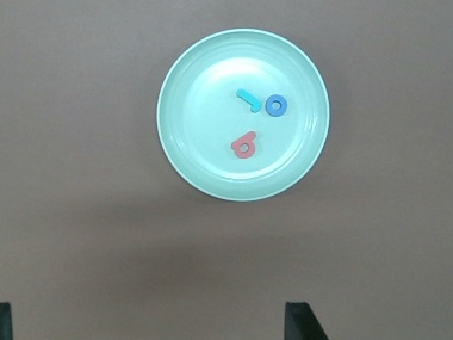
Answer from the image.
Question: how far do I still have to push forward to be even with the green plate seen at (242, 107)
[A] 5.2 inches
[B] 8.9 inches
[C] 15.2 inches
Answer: C

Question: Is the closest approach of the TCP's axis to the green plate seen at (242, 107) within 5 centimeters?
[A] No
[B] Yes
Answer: A

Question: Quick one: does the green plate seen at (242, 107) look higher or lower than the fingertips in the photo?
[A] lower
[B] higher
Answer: B

